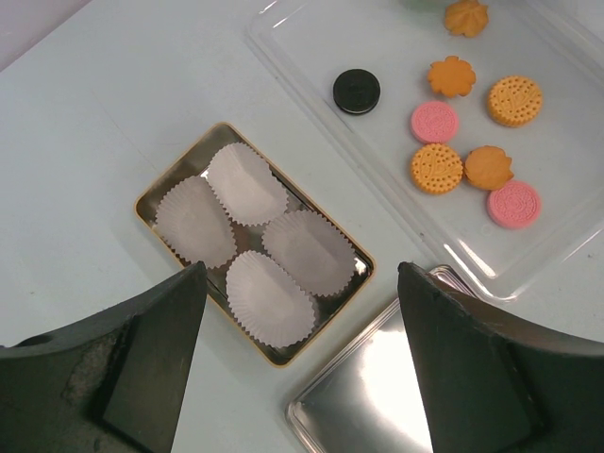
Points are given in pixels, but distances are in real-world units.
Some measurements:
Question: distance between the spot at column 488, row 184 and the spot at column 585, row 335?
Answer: approximately 150 millimeters

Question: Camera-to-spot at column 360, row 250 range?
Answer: approximately 298 millimeters

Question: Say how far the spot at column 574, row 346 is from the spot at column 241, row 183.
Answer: approximately 301 millimeters

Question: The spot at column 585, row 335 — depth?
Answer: approximately 308 millimeters

